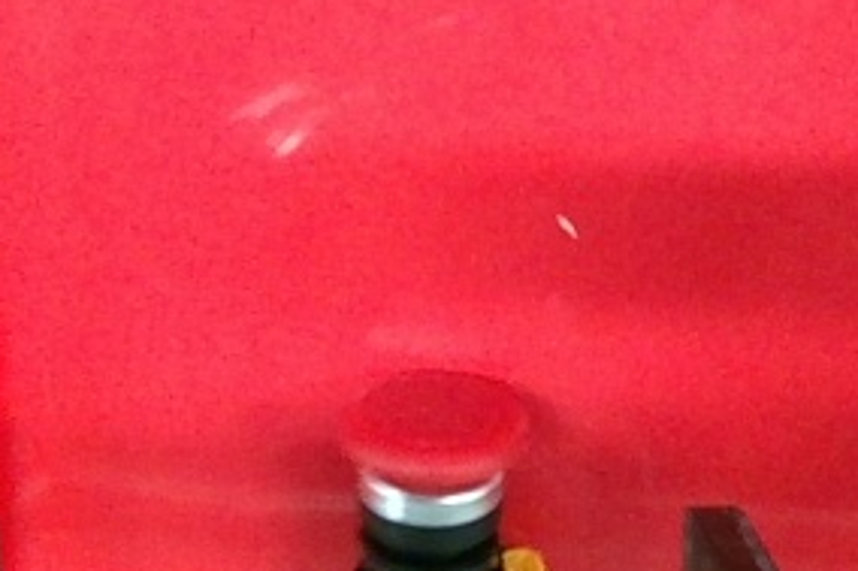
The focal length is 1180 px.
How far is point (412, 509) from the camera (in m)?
0.233
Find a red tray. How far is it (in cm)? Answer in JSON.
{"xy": [690, 4], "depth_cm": 23.4}
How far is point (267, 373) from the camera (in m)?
0.256
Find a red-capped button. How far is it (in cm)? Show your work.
Pixel: (433, 433)
Edge pixels: (345, 432), (527, 432)
Apparent size = 527 − 345 = 182 px
Actual size ≈ 3.8 cm
Depth = focal length × actual size ÷ apparent size = 1180 × 3.8 ÷ 182 = 24.6 cm
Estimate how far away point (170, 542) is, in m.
0.265
